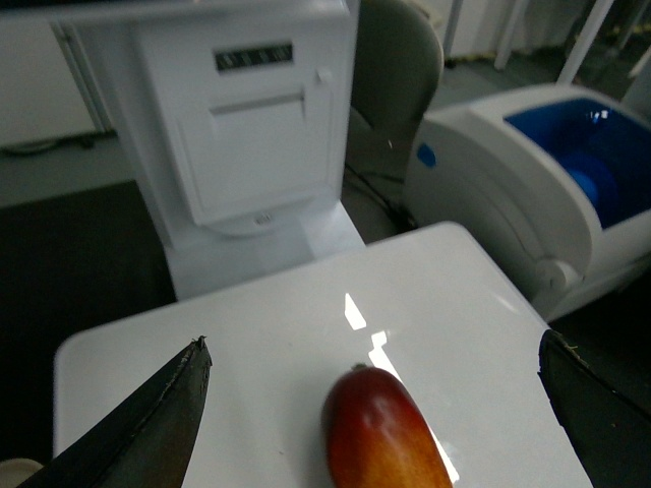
> Forward gap along the tool axis between gripper tips and the mango at 385,432? Roughly is fine.
Along where the gripper points, the separation between its tips and the mango at 385,432 is 65 mm.
> Q: how far are the fingertips from the scale at 254,346? Roughly is fine.
The scale at 254,346 sits 243 mm from the gripper's fingertips.
> From the wrist cam's point of view, where is the mango at 385,432 relative to the gripper's aim, horizontally and vertically? Roughly is fine.
The sideways and vertical offset from the gripper's axis to the mango at 385,432 is 18 mm right and 124 mm down.
